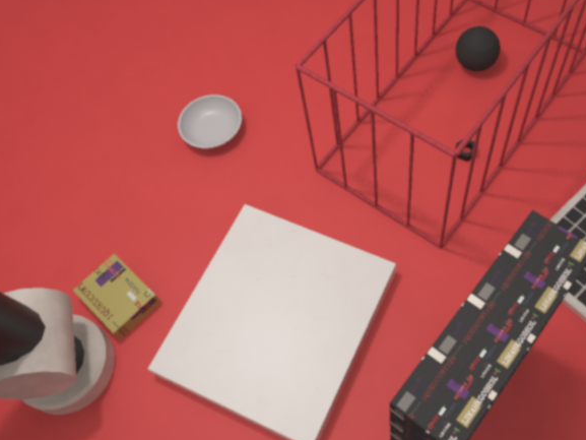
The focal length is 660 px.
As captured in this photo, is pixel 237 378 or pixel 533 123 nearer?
pixel 237 378

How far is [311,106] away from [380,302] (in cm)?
31.4

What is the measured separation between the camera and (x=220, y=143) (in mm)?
901

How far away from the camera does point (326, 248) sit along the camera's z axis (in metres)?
0.804

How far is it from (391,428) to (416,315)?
24.8 cm

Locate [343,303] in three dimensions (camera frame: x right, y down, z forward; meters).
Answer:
(0.059, 0.097, 0.769)

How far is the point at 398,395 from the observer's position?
46.4cm

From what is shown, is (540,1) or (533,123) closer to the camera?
(533,123)

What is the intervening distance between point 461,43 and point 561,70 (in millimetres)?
138

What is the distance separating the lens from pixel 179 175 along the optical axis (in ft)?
2.995

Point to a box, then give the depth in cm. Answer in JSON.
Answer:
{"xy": [117, 296], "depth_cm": 81.3}

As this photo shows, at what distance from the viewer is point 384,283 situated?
0.773 metres

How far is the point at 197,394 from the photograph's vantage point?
0.761m

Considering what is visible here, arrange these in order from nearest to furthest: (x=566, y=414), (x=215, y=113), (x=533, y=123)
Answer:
(x=566, y=414) → (x=533, y=123) → (x=215, y=113)

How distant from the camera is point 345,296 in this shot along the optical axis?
772 mm

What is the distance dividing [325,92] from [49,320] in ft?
1.571

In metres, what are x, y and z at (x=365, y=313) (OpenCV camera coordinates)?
(0.083, 0.108, 0.760)

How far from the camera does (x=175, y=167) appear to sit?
0.920m
